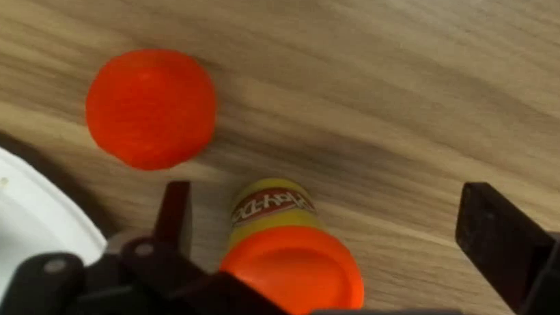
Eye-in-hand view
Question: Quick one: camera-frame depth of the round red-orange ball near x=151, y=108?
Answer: Approx. 15.3 centimeters

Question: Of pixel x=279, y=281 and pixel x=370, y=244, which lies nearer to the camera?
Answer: Pixel x=279, y=281

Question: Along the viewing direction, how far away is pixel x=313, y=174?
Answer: Approx. 22.0 centimeters

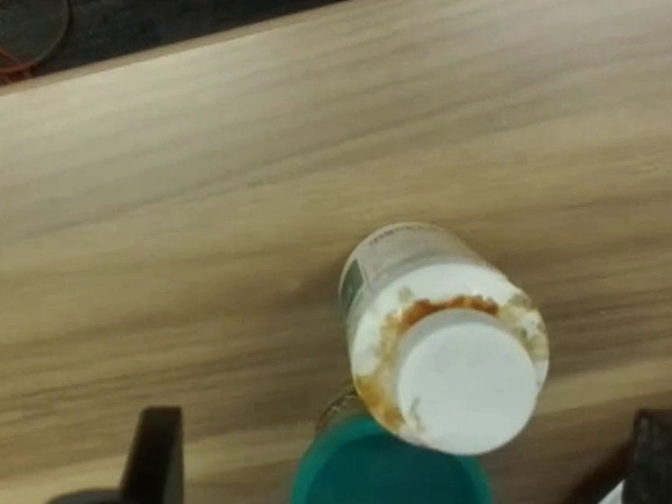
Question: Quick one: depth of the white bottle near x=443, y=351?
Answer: Approx. 16.2 centimeters

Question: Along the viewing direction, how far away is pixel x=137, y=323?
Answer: Approx. 25.7 centimeters

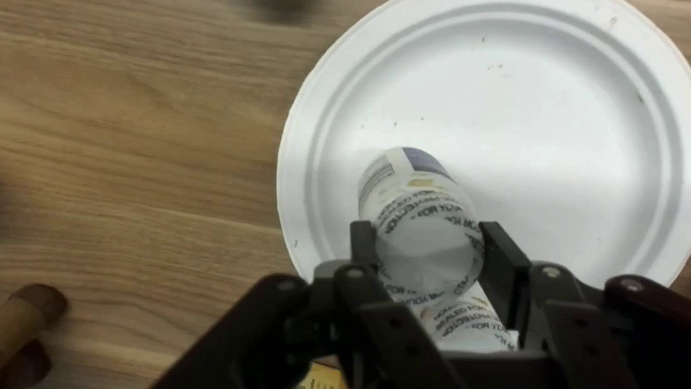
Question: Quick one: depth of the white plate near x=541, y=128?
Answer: Approx. 24.4 centimeters

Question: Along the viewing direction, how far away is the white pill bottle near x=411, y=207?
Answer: Approx. 15.8 centimeters

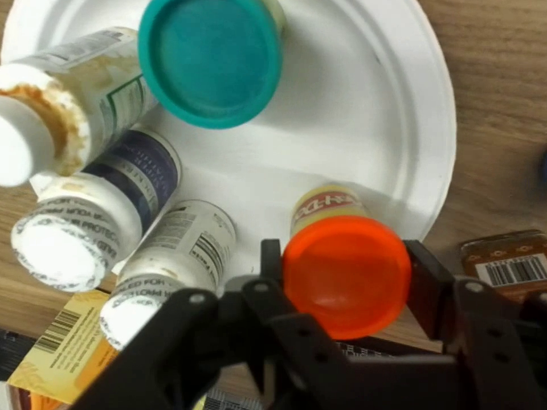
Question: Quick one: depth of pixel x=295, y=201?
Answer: Approx. 23.1 centimeters

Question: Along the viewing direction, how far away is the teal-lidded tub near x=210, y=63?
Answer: Approx. 14.9 centimeters

